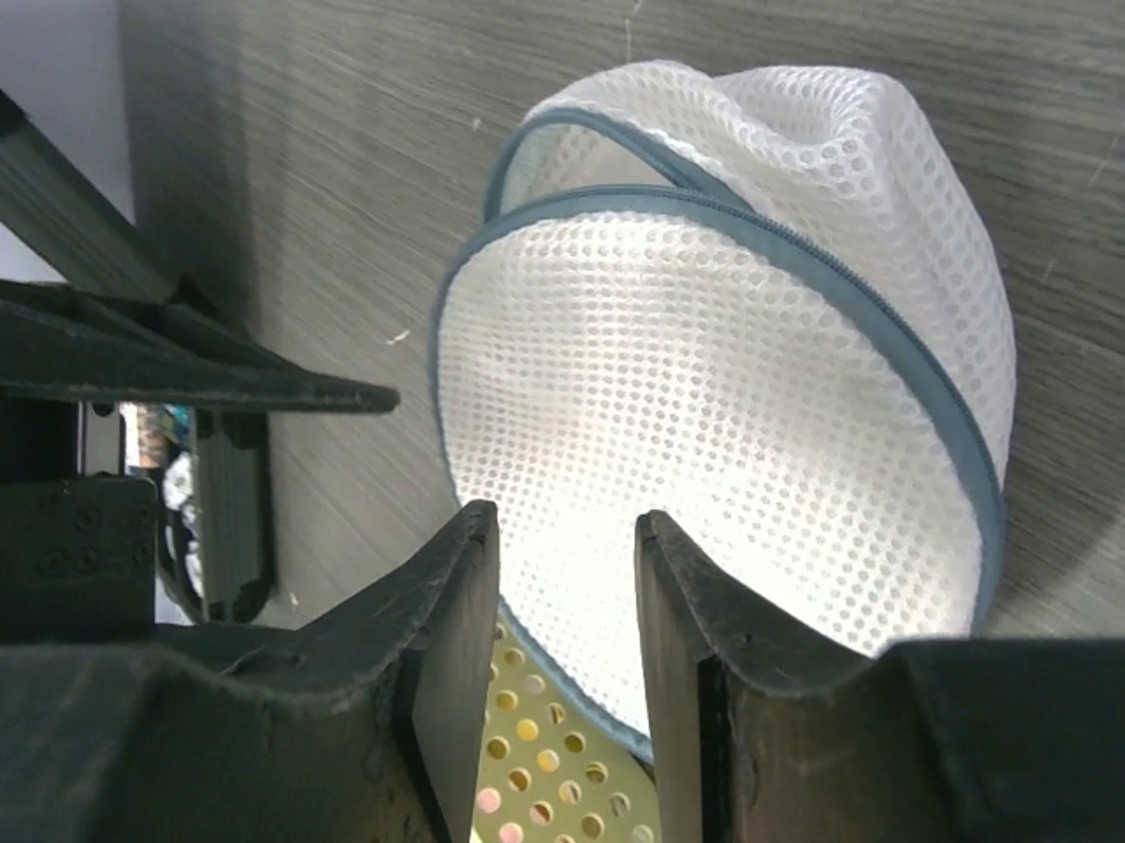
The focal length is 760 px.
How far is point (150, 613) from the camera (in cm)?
19.4
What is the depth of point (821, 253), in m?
0.141
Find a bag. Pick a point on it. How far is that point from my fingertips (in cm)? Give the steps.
Where the fingertips would meet: pixel (564, 523), depth ~ 14.9 cm
Bag: pixel (726, 325), depth ~ 16.3 cm
Forward = object depth - fingertip depth = 16.3 - 14.9 = 1.4 cm
Right of the fingertips ~ 3.5 cm
Down from the fingertips ~ -4.1 cm
Distance = sqrt(forward**2 + right**2 + down**2) = sqrt(1.4**2 + 3.5**2 + (-4.1)**2) = 5.6 cm
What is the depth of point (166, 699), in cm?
3.6
